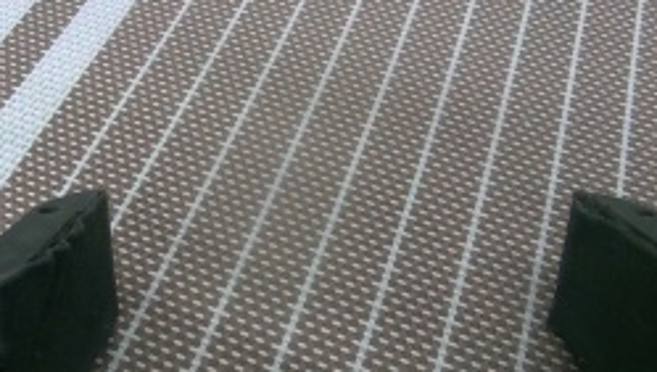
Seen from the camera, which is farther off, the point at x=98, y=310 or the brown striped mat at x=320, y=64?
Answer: the brown striped mat at x=320, y=64
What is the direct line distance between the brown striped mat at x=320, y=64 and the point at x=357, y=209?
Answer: 3.7 cm
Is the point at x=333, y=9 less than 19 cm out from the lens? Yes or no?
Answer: yes
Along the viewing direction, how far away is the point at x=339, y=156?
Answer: 11.8 cm
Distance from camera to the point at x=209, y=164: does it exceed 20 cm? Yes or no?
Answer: no
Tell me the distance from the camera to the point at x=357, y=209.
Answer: 11.2 cm
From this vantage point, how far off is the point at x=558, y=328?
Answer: 10.1 cm
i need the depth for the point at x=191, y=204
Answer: 11.0 cm
